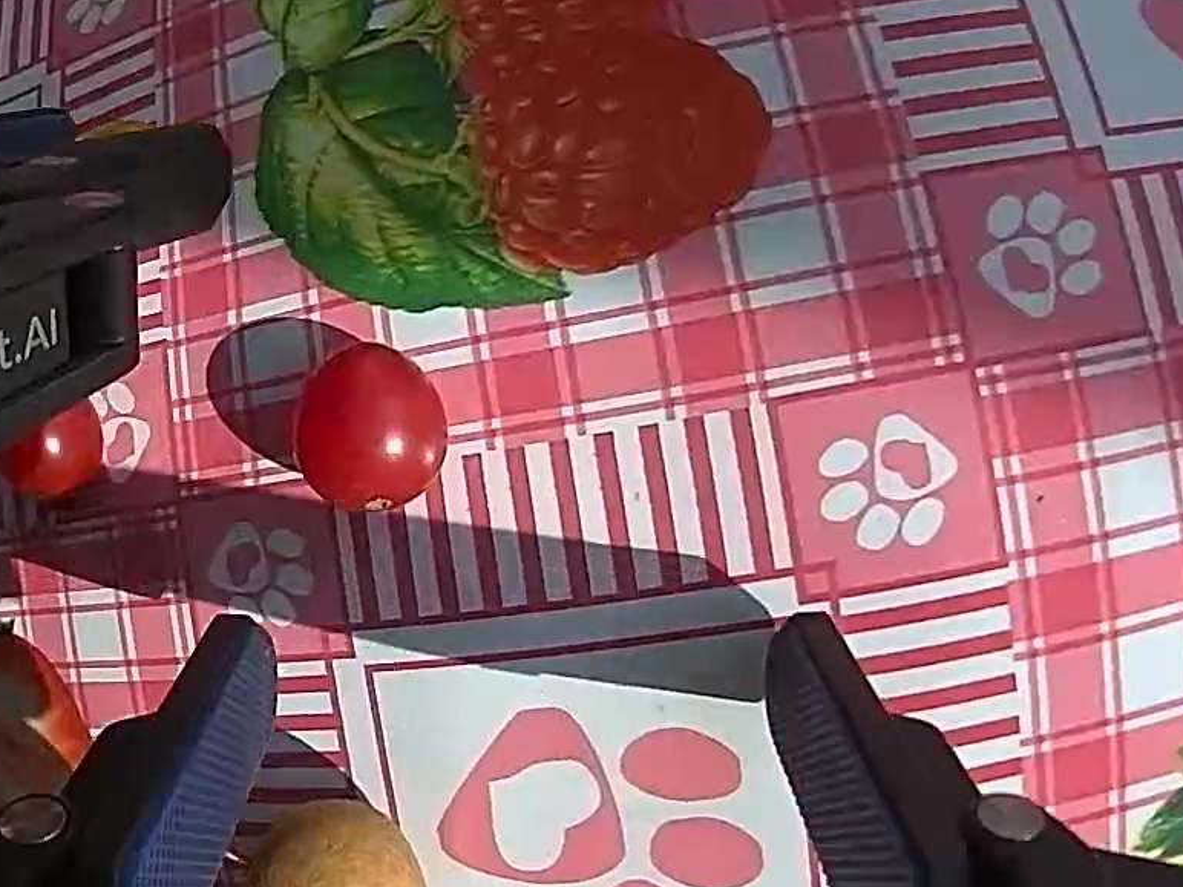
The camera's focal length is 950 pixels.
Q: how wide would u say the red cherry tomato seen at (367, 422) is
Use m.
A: 0.022 m
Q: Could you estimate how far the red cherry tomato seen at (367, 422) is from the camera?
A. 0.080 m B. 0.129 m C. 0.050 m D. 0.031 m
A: B.
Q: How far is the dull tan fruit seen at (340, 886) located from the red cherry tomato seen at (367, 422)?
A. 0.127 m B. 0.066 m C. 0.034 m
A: B.
